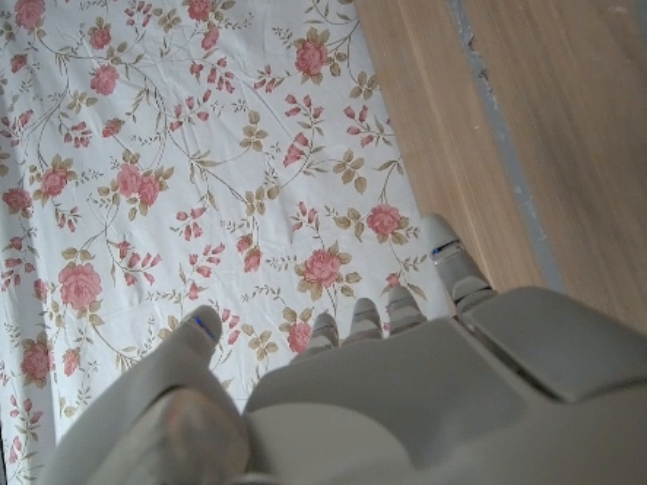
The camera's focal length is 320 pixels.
> quick q: the point at [357, 176] under 30 centimetres from the cam? Yes or no?
no
> what is distance of the point at [507, 88] to the camera
In centimeters, please.
24.4
> what is distance of the point at [136, 168] to the camera
In centimeters, please.
56.2
> how far away is the point at [390, 88] from the camera in this shot
In centimeters, please.
48.9
